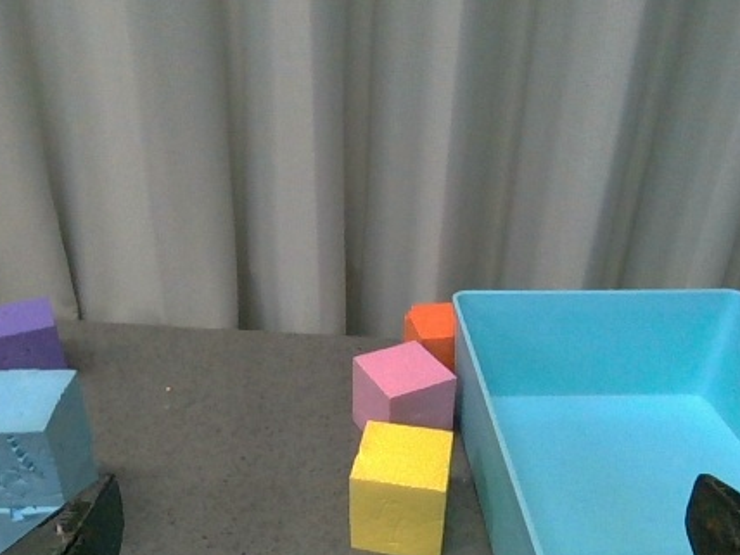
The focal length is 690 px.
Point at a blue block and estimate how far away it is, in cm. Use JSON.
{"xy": [16, 434], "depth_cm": 37.5}
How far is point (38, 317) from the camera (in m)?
0.59
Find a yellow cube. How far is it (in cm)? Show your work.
Pixel: (400, 467)
Endpoints: (392, 553), (404, 425)
Size in pixels = √((404 − 392)² + (553 − 425)²) = 129 px
Actual size ≈ 8.2 cm
Distance = focal length × actual size ÷ size in pixels = 690 × 8.2 ÷ 129 = 43.9 cm
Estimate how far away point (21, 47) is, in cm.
58.8
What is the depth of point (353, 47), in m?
0.60
